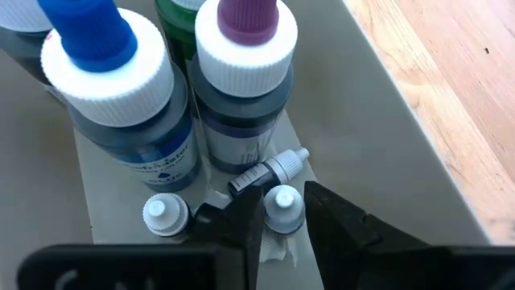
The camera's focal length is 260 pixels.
(1) To move the white cap @ x=165, y=209 toward the frame edge it is already nearest, should the wrist yaw left or right?
Solution: right
(2) When the white cap @ x=165, y=209 is dragged toward the photo's centre, which side of it trails, left or right?
Solution: left
(3) If you read the image row by row starting at the top edge, which of the white cap @ x=165, y=209 or the bottle @ x=113, y=73 comes up first?
Solution: the bottle
